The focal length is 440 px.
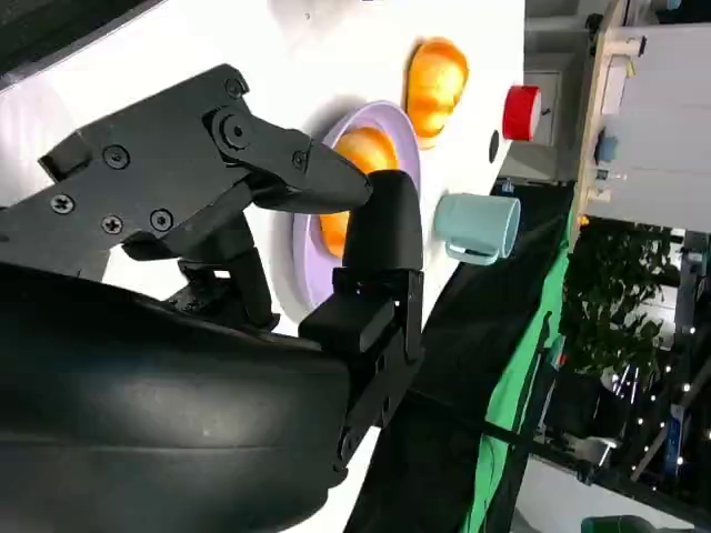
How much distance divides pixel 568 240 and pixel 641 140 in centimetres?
146.5

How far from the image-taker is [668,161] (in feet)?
7.24

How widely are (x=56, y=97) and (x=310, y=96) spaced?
168 mm

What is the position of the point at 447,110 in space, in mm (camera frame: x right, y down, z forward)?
(92, -160, 434)

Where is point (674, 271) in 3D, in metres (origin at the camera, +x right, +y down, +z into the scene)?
(3.041, 0.011, 4.103)

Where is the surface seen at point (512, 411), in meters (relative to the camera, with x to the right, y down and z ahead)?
(0.371, 0.335, 1.025)

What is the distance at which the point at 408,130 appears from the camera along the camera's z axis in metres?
0.40

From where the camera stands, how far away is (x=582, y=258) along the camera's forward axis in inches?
157.83

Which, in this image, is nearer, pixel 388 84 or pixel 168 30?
pixel 168 30

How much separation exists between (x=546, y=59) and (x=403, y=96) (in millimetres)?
1946

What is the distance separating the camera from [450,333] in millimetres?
1014

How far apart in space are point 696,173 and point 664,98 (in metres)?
0.47

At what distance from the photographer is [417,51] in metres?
0.43

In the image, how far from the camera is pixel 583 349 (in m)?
4.08

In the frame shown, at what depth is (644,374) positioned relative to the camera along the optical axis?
432.4cm

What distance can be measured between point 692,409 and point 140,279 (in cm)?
586.2

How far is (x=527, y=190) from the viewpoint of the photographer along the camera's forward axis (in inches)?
47.49

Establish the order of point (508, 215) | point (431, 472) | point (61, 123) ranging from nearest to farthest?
point (61, 123), point (508, 215), point (431, 472)

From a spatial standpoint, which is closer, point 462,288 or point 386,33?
point 386,33

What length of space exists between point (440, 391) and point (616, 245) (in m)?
3.76

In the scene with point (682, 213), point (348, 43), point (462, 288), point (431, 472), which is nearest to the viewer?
point (348, 43)

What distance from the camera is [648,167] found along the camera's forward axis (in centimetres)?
227.5
